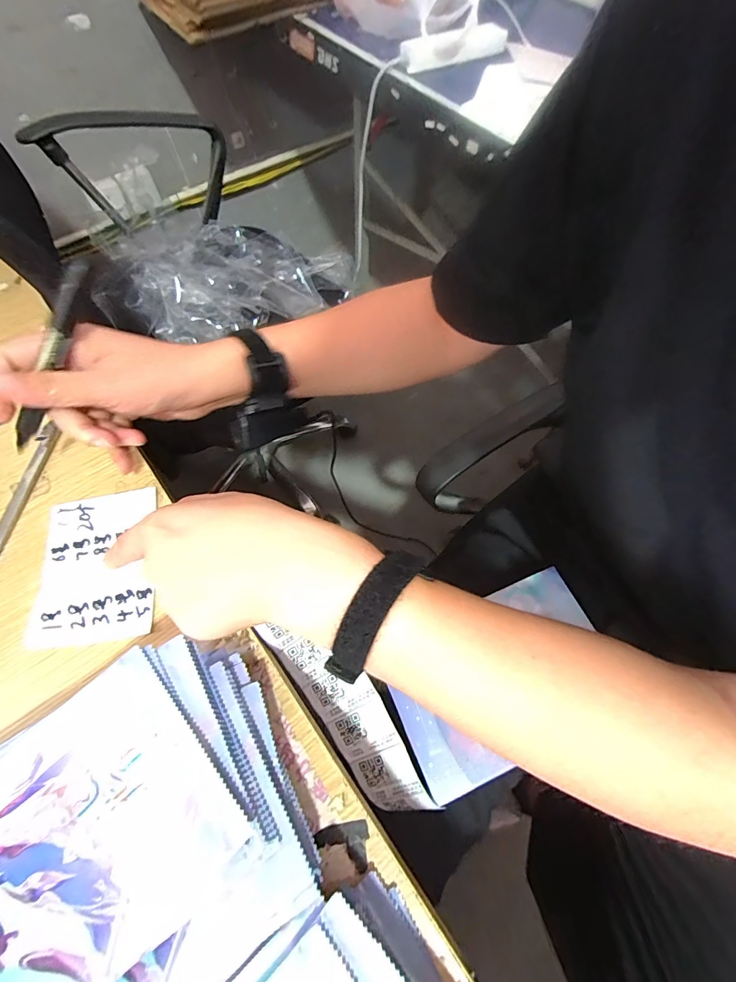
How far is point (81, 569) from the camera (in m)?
0.316
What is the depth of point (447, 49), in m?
0.694
